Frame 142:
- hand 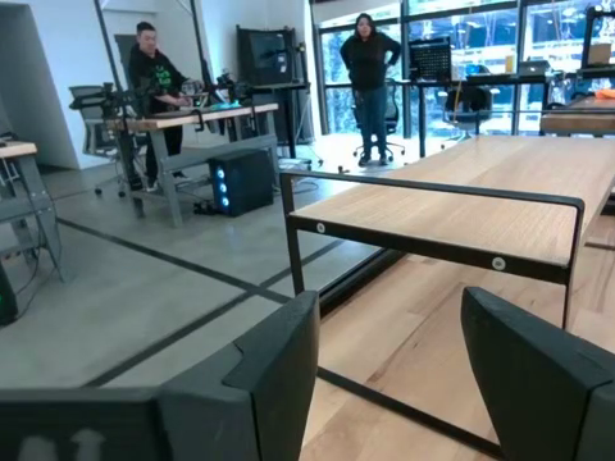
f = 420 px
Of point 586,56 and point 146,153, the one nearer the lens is point 586,56.
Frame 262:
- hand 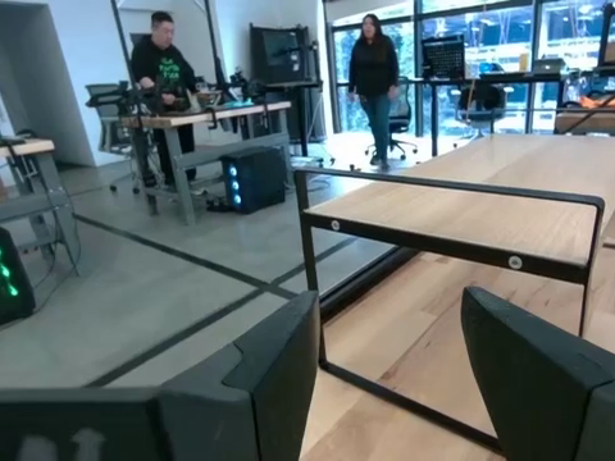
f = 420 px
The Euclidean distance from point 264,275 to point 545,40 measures 11.5 feet.
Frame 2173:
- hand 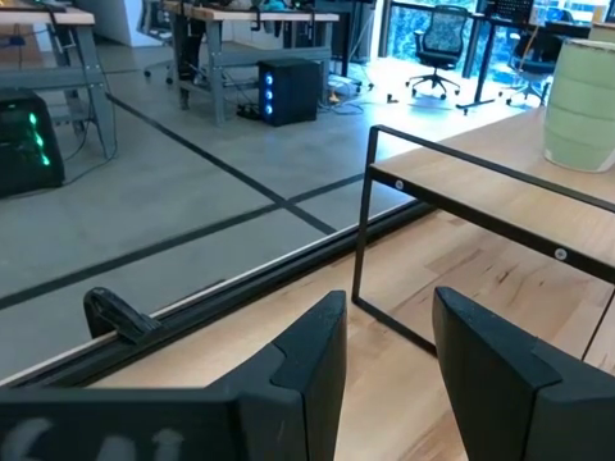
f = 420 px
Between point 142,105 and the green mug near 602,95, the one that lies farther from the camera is point 142,105.
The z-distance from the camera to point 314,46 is 12.4 feet.
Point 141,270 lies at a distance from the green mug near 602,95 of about 6.1 feet.
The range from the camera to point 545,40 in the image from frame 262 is 12.3 feet.
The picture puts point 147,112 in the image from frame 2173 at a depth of 12.9 feet.
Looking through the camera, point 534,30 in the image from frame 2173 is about 12.0 feet away.
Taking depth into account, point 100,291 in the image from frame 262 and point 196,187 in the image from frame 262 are 4.8 feet apart.
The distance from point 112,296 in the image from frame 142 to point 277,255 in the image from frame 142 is 3.3 feet.
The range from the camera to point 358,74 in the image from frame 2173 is 17.5 feet.
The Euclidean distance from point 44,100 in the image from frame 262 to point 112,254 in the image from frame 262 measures 12.6 feet.
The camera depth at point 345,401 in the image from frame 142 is 1.1 feet.
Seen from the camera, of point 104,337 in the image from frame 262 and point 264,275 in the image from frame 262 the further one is point 264,275 in the image from frame 262.
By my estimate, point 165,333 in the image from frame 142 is 6.9 feet from the camera.
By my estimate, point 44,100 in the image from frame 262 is 19.2 feet from the camera.
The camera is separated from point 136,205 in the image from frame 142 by 13.9 feet.
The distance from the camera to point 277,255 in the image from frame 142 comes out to 9.4 feet.
